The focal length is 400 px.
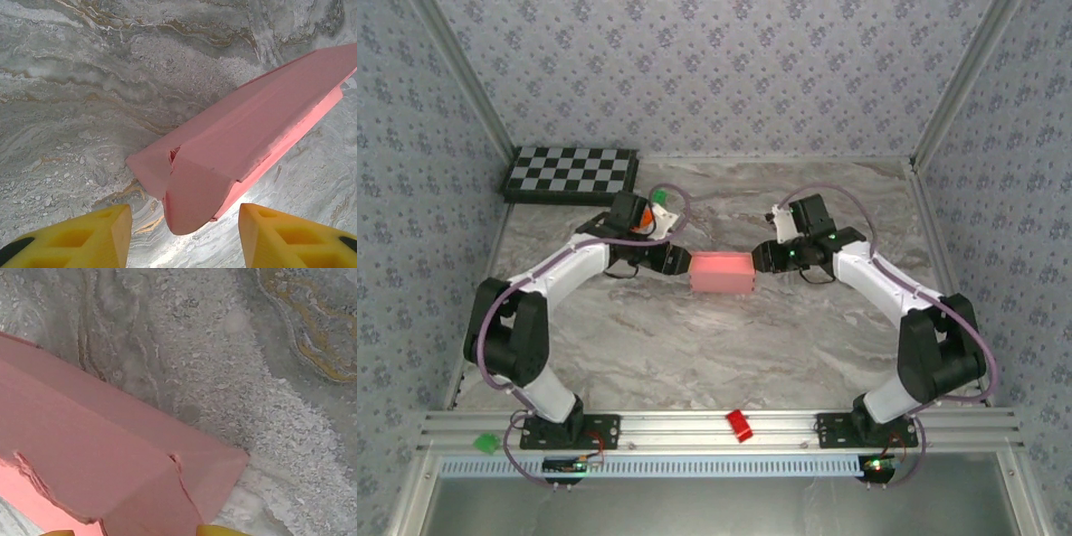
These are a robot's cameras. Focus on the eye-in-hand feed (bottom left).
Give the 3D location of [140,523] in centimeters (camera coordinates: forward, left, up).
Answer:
(9.0, 0.9, -2.7)

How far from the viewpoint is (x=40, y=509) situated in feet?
0.402

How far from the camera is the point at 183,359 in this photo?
0.224 meters

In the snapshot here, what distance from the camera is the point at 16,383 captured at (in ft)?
0.407

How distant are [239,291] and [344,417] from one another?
0.082m

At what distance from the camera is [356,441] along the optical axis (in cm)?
19.4

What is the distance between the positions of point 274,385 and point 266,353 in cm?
1.7

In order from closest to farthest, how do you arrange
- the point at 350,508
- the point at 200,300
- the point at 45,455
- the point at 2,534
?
the point at 45,455, the point at 350,508, the point at 200,300, the point at 2,534

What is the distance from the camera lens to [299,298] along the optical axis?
20.8 centimetres

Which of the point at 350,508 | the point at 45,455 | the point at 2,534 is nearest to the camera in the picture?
the point at 45,455

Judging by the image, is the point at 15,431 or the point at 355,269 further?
the point at 355,269

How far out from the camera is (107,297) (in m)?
0.244

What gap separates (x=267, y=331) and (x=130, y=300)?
0.082 meters

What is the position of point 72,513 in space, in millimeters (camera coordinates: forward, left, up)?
(78, 21, -22)

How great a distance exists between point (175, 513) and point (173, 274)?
163 mm

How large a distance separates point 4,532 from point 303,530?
183mm

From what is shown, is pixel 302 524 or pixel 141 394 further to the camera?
pixel 141 394

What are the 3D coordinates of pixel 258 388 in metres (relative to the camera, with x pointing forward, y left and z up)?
(0.210, -0.040, 0.007)

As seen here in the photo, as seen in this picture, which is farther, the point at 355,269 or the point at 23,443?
the point at 355,269

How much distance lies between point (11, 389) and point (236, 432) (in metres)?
0.124

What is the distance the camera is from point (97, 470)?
9.4 centimetres

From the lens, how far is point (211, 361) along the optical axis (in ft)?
0.718

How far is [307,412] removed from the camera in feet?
0.661
